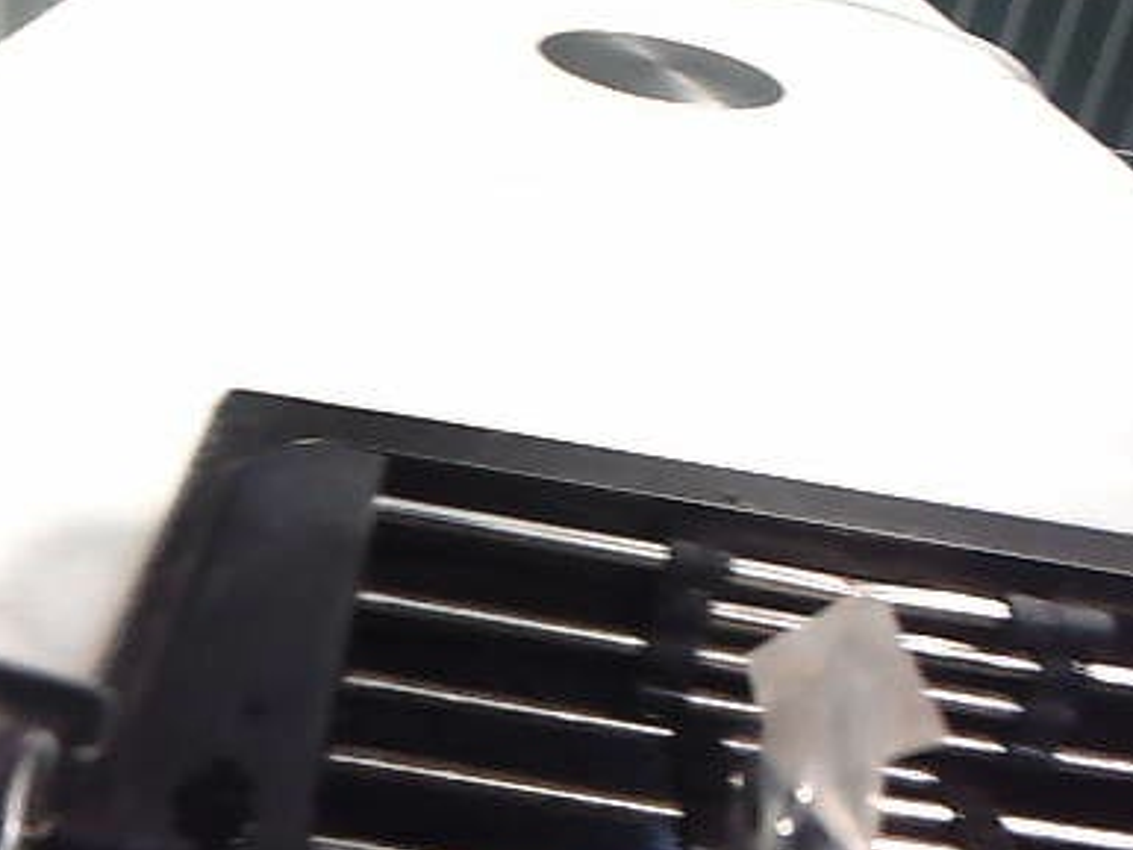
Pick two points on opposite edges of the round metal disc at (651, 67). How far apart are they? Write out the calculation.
True size: about 16.2 cm
Opposite edges: (540, 45), (782, 94)
Size in the image = sqrt((782 - 540)^2 + (94 - 45)^2) = 247 px
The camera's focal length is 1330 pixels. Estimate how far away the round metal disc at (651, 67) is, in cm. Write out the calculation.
Distance = focal length * true size / size in the image = 1330 * 16.2 / 247 = 87.2 cm
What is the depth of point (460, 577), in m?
0.393
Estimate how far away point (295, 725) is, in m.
0.286
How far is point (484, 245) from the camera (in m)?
0.562
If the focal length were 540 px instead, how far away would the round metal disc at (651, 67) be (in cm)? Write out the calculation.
Distance = focal length * true size / size in the image = 540 * 16.2 / 247 = 35.4 cm
